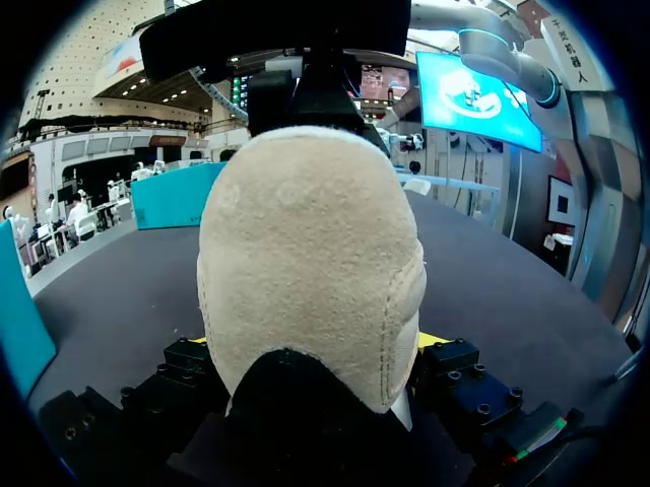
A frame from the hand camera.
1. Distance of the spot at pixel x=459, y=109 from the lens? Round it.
~41 inches
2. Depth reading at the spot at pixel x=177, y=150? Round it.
~208 inches
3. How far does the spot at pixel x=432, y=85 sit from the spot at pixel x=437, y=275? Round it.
~62 inches
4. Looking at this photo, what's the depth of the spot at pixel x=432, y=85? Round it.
~41 inches
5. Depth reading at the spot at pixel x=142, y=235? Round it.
~16 inches
